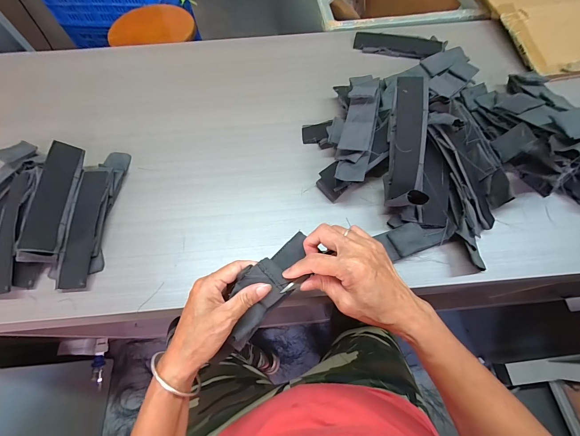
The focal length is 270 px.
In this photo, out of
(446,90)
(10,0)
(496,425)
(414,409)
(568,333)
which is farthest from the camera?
(10,0)

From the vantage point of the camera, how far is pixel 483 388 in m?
0.264

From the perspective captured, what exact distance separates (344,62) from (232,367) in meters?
0.680

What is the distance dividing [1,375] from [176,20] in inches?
43.31

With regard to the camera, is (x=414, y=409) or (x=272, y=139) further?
(x=272, y=139)

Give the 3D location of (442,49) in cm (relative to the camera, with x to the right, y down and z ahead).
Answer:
(32.1, -35.5, 57.5)

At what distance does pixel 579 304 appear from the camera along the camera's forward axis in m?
0.894

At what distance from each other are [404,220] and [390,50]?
15.89 inches

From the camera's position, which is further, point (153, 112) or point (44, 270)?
point (153, 112)

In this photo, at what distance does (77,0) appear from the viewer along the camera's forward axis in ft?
4.100

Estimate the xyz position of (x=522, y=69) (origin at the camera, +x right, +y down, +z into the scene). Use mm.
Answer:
(471, -300, 553)

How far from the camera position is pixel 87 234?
16.37 inches

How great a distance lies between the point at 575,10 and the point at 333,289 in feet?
2.735

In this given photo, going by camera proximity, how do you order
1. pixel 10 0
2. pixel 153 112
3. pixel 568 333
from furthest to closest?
pixel 10 0 > pixel 568 333 > pixel 153 112

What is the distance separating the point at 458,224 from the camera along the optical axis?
0.406 meters

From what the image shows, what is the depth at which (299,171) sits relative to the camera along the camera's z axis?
0.489 metres

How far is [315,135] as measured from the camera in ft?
1.649

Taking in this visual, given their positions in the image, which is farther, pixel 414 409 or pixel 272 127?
pixel 272 127

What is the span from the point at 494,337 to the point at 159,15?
5.317 feet

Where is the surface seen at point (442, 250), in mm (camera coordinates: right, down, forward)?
(236, 50, 421)

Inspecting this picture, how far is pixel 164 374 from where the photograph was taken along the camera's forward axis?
252mm

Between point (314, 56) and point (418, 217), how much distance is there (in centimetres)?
45.0

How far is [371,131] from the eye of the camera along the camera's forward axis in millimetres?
416
